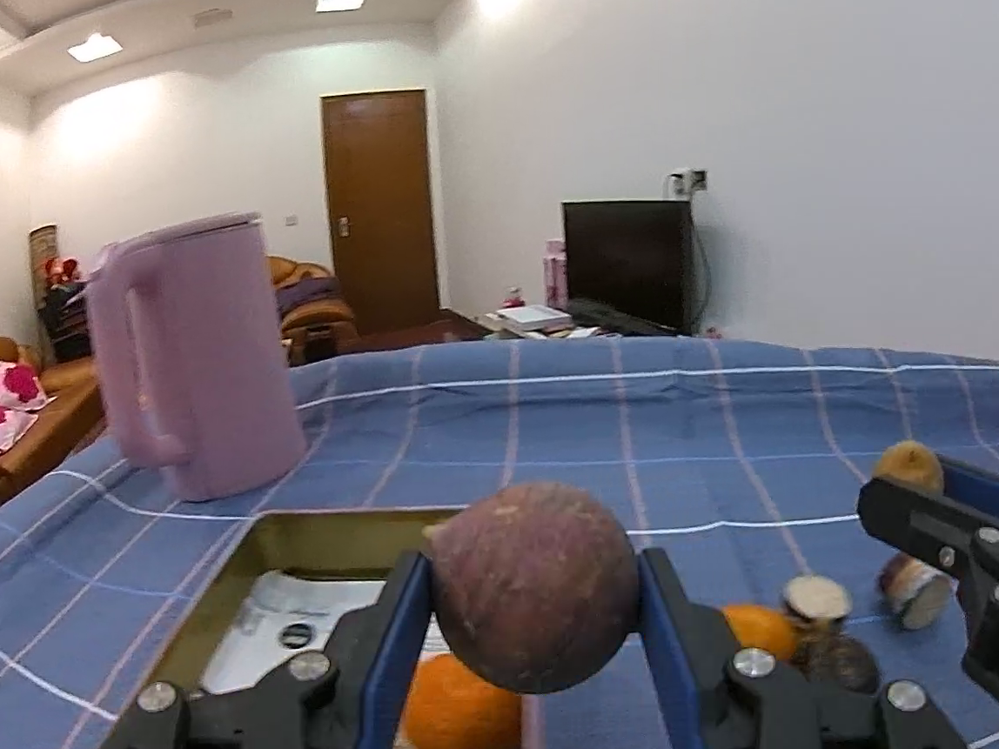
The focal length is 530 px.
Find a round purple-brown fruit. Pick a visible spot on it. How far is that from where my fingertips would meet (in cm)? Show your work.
Where the fingertips would meet: at (530, 566), depth ≈ 13.1 cm
Round purple-brown fruit: at (534, 565), depth ≈ 9.8 cm
Forward = object depth − fingertip depth = 9.8 − 13.1 = -3.3 cm
Right of the fingertips ≈ 0.1 cm
Down from the fingertips ≈ -0.9 cm
Straight-line distance = √(forward² + right² + down²) = √((-3.3)² + 0.1² + (-0.9)²) = 3.4 cm
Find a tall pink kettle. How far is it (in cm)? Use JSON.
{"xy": [181, 302], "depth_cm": 31.1}
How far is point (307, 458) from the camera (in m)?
0.42
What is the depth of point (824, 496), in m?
0.33
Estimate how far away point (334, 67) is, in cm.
337.3
